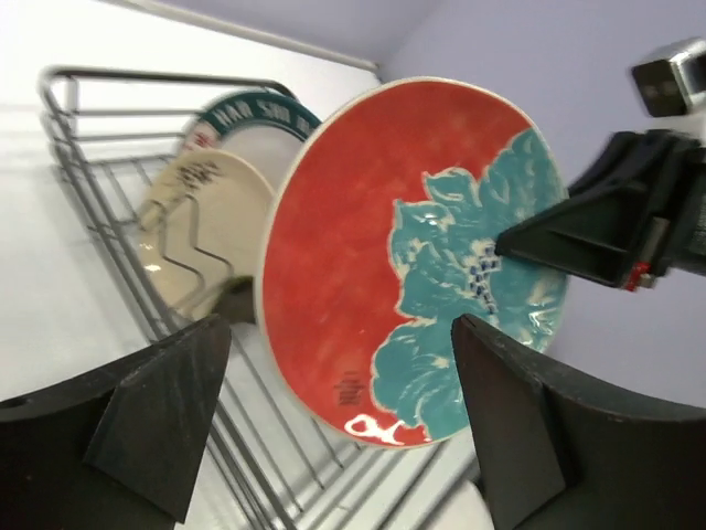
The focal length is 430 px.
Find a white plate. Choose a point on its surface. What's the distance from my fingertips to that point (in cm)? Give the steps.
Where the fingertips would meet: at (339, 318), depth ≈ 14.9 cm
White plate: at (206, 204), depth ≈ 35.7 cm
Ahead = object depth - fingertip depth = 35.7 - 14.9 = 20.8 cm
Right of the fingertips ≈ -11.8 cm
Down from the fingertips ≈ -7.1 cm
Total distance = sqrt(ahead^2 + right^2 + down^2) = sqrt(20.8^2 + (-11.8)^2 + (-7.1)^2) = 24.9 cm
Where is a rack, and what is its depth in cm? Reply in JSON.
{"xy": [288, 472], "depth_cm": 39.2}
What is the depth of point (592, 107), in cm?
73.2
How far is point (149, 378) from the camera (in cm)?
9.4
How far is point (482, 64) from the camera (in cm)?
82.8
